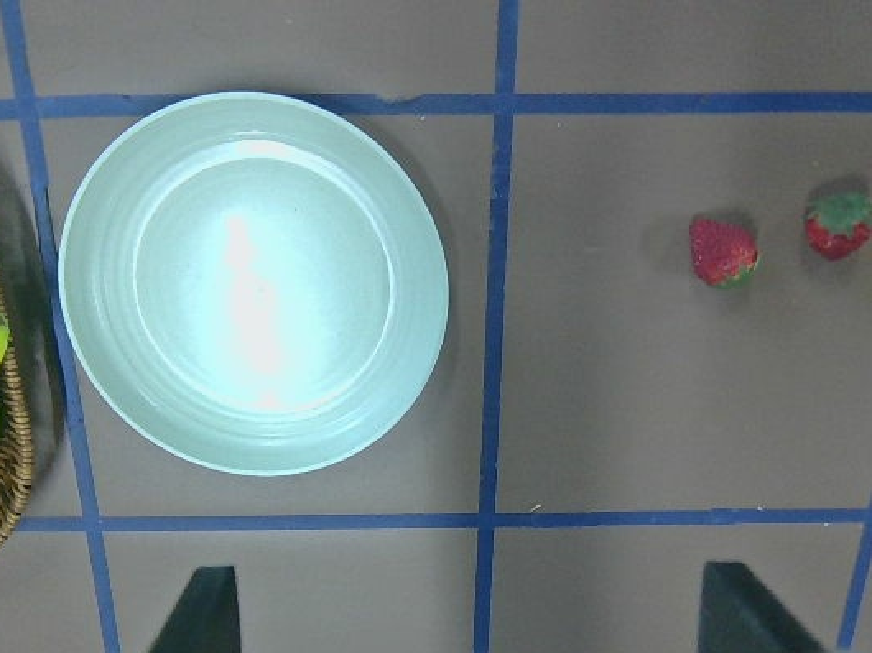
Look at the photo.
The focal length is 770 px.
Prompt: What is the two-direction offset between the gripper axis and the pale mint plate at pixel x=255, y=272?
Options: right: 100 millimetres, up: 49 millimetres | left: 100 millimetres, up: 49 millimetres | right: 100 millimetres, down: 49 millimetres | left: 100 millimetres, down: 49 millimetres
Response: left: 100 millimetres, up: 49 millimetres

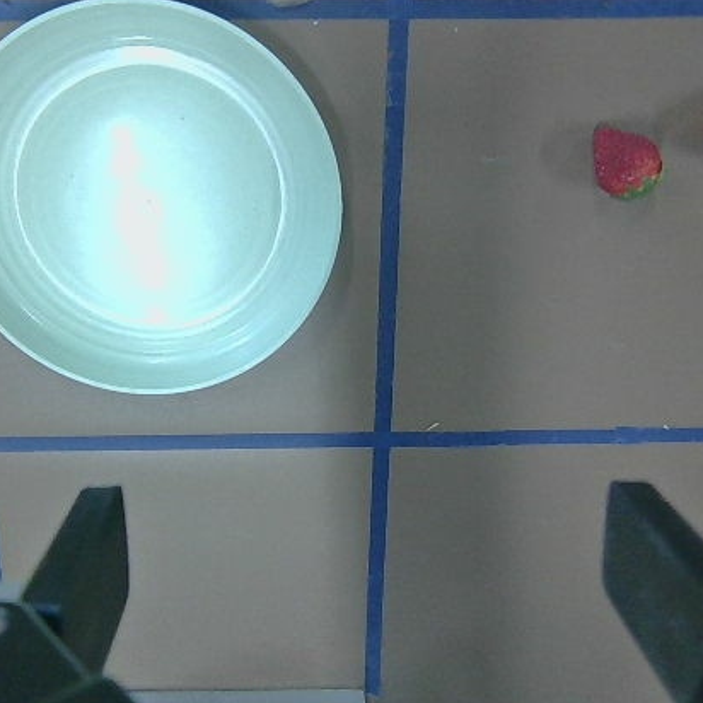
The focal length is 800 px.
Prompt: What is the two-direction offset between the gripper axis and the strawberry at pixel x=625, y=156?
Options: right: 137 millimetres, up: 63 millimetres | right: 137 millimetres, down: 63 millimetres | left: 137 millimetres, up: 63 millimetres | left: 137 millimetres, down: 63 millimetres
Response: right: 137 millimetres, up: 63 millimetres

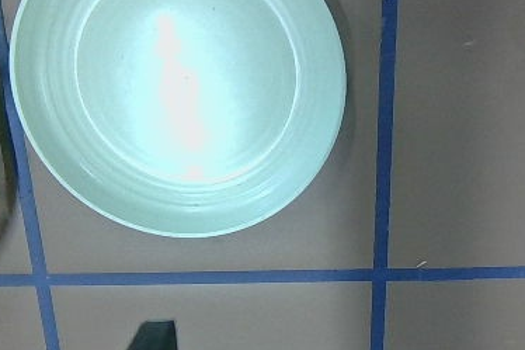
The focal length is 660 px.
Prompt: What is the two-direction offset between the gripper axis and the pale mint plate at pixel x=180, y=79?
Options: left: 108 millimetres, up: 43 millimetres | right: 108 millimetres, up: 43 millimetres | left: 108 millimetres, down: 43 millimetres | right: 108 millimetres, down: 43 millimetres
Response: left: 108 millimetres, up: 43 millimetres

